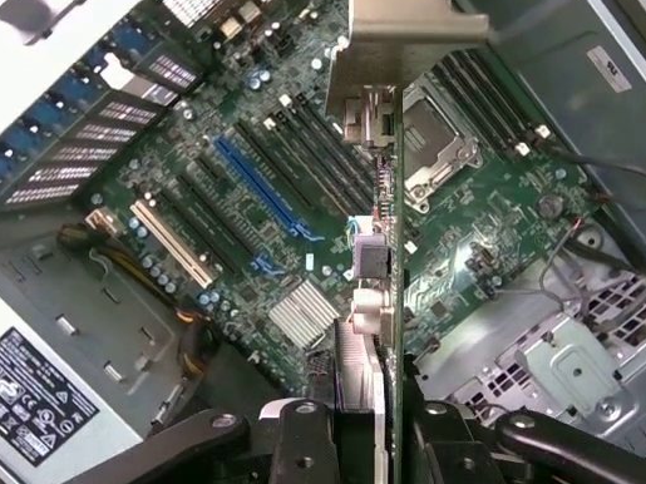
Is the point at column 415, row 423 nearer to the camera than the gpu near column 391, row 299, or the other way round?
Answer: point at column 415, row 423
distance from camera to the green motherboard near column 182, row 159 (millimeters)? Digits only.
Answer: 390
closest to cam between the point at column 212, row 153 and the point at column 1, row 483?
Answer: point at column 1, row 483
Which is further off, the point at column 506, row 198 or the point at column 621, row 426?
Answer: point at column 506, row 198
Please tell me the depth of the point at column 641, row 321 as seen from the camera. Use millimeters. Digits only.
Answer: 357
distance camera the point at column 277, row 83
Use millimeters. Digits only.
Answer: 380
